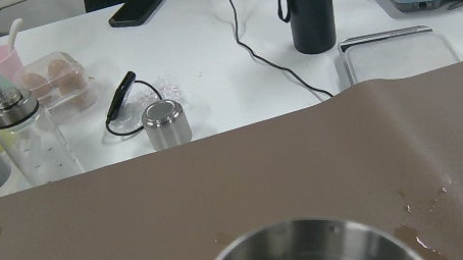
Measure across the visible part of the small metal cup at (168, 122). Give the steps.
True span ≈ 5.3 cm
Edge pixels: (146, 131), (184, 117)
Apparent span = √((184 - 146)² + (131 - 117)²) = 40 px
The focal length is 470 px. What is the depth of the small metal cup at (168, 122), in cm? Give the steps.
Depth = focal length · true span / apparent span = 470 · 5.3 / 40 = 62.3 cm
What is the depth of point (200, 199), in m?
0.425
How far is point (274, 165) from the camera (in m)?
0.440
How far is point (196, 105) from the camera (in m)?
0.716
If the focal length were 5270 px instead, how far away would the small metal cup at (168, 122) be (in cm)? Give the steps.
Depth = focal length · true span / apparent span = 5270 · 5.3 / 40 = 698.3 cm
